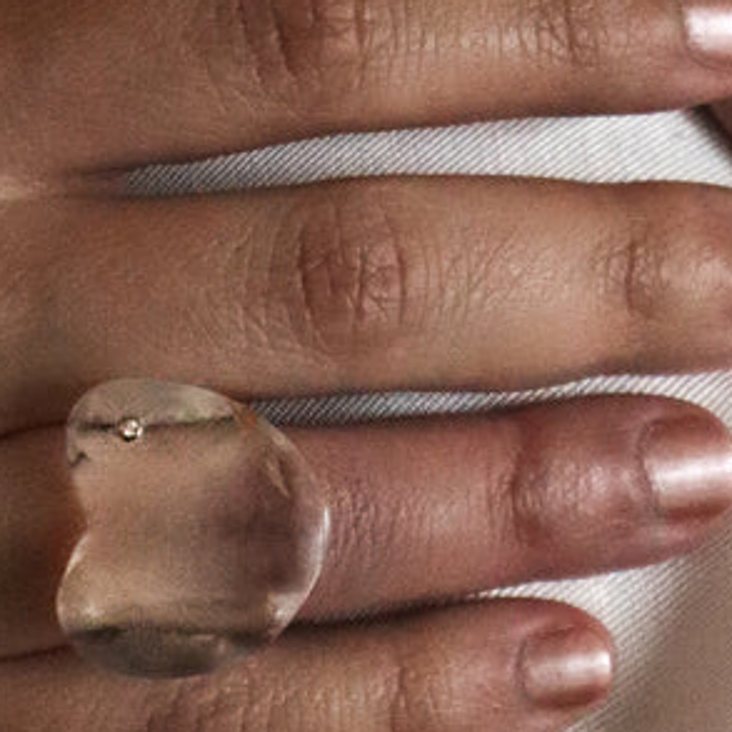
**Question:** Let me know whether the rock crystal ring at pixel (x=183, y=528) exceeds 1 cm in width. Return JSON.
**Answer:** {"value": true}

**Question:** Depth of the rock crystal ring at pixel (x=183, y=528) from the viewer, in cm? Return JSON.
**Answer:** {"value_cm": 31.6}

